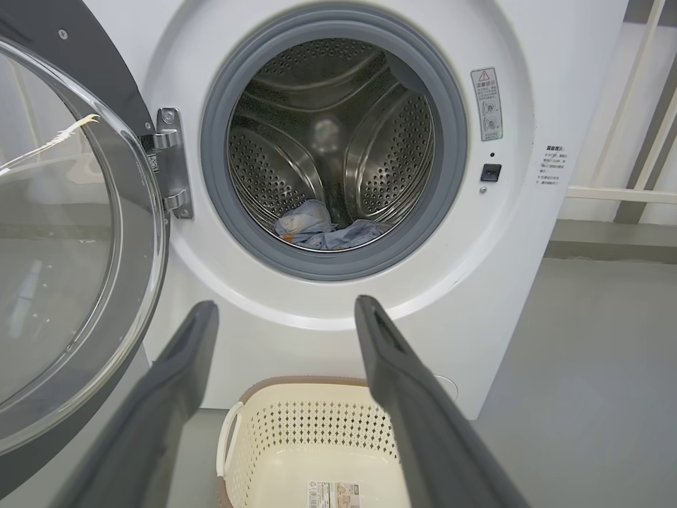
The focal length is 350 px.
Of the two, point (608,56) and point (92,266), which one is farther back?
point (608,56)
distance point (324,384) and point (92,266)
In millimetres, please.
371 mm
Next, the distance between point (90,341) and point (521,168). In millimetres, please.
503 mm
Give me the range from the camera to point (521,168). In millimetres, please.
436 mm
